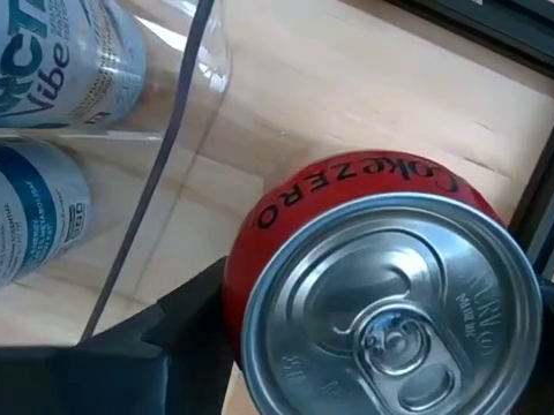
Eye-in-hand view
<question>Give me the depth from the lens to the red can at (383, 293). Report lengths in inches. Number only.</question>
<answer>2.5</answer>
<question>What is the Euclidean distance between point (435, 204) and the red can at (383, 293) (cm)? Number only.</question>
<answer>1.8</answer>
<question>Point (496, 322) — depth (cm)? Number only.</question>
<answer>6.5</answer>
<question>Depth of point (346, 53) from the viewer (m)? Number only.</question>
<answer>0.169</answer>
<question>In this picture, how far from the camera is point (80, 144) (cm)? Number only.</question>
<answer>18.0</answer>
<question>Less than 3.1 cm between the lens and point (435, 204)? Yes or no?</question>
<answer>no</answer>
